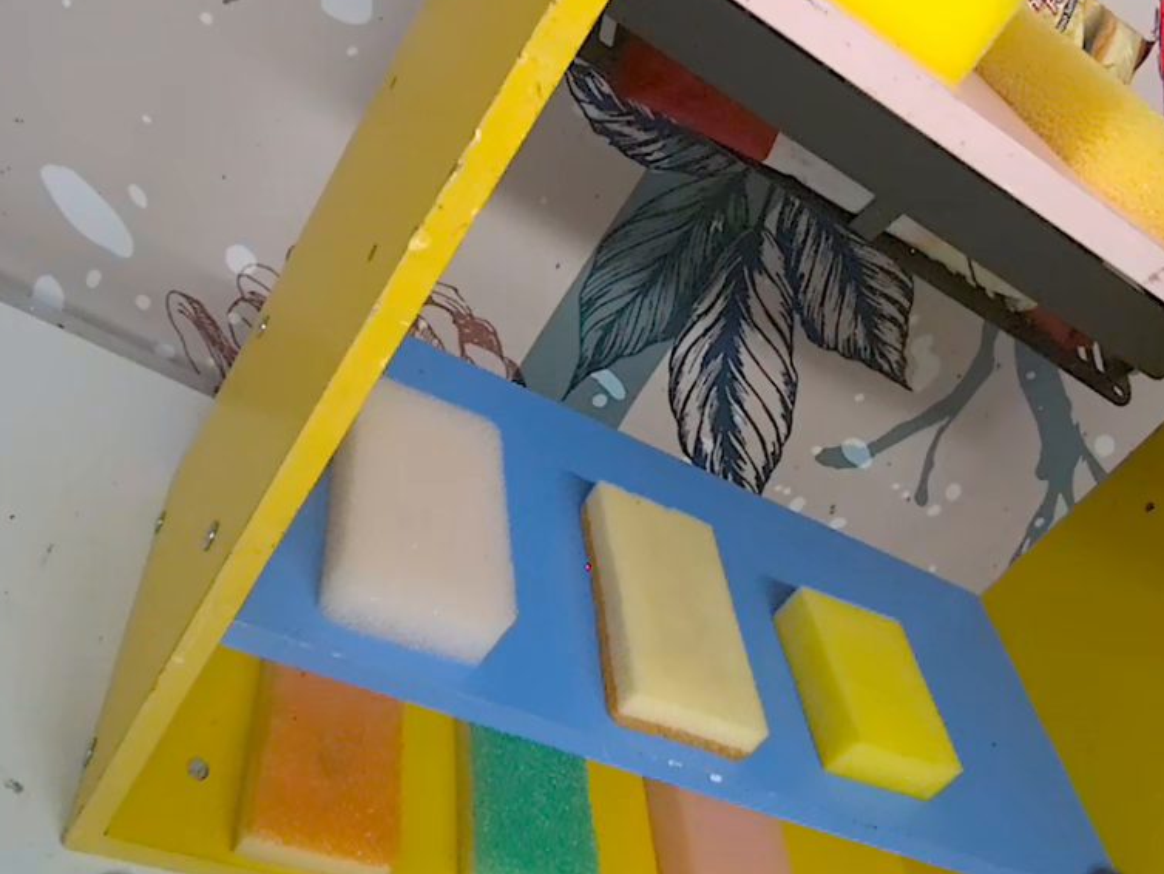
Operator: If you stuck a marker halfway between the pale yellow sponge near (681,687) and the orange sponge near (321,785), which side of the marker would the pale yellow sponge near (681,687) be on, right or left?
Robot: Right.
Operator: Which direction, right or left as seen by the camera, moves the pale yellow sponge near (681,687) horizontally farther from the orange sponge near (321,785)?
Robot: Right.
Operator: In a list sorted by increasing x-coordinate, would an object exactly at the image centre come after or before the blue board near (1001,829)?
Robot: Before.
